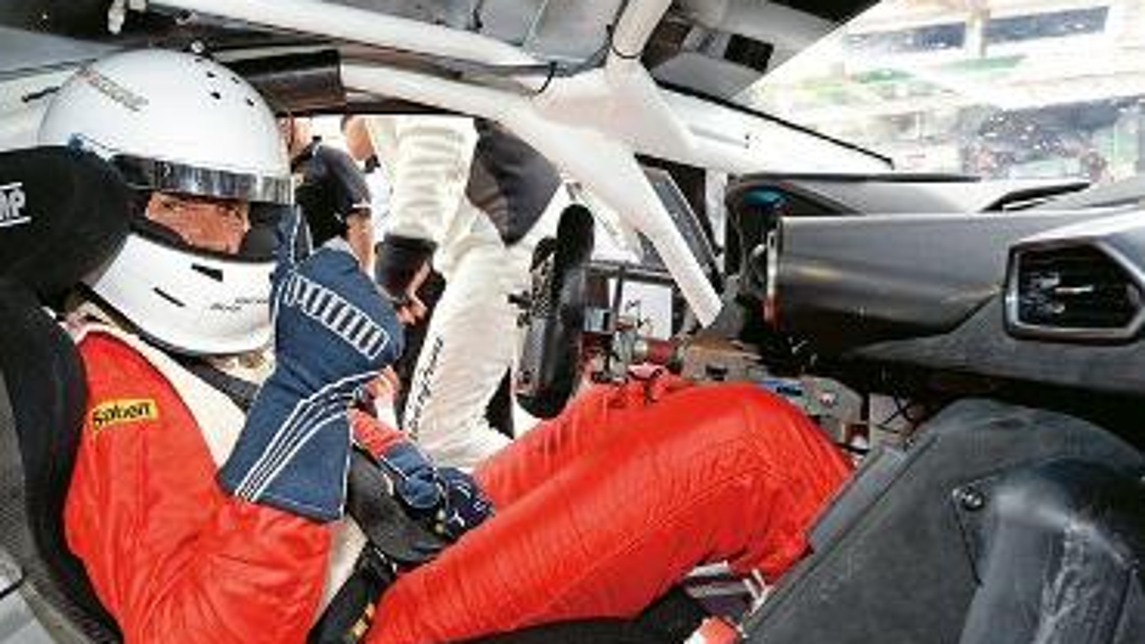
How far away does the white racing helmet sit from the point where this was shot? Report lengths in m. 1.48 m.
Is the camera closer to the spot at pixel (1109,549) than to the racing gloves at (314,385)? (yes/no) Yes.
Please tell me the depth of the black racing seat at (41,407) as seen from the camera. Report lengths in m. 1.29 m.
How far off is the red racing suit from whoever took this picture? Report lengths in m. 1.45 m.
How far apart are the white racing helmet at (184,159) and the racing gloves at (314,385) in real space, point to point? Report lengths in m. 0.34 m.
